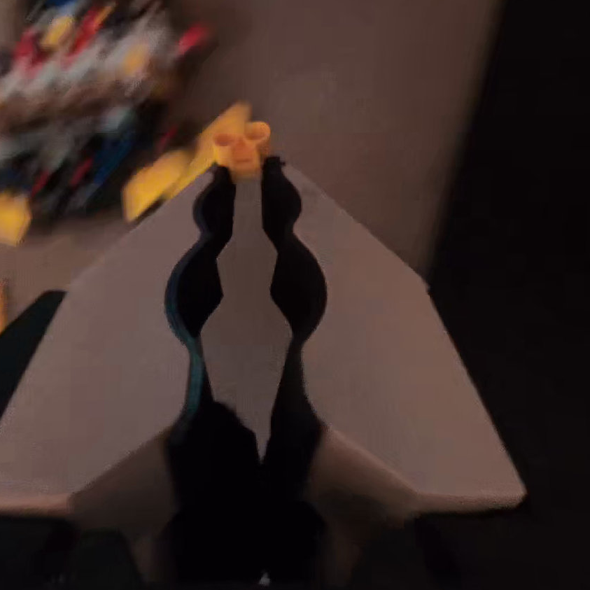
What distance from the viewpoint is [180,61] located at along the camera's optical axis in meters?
0.210

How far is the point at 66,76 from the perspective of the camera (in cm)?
19.4

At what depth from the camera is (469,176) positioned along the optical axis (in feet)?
0.522

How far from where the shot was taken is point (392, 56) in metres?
0.189

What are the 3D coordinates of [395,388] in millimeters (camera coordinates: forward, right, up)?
(81, 13, -12)

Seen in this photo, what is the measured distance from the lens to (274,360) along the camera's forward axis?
0.181m

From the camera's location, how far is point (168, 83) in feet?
0.648

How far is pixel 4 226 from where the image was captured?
0.645 ft

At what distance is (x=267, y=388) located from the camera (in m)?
0.180

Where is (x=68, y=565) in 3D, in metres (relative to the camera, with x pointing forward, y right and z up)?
(0.061, -0.024, -0.028)

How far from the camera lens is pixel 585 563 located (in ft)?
0.211
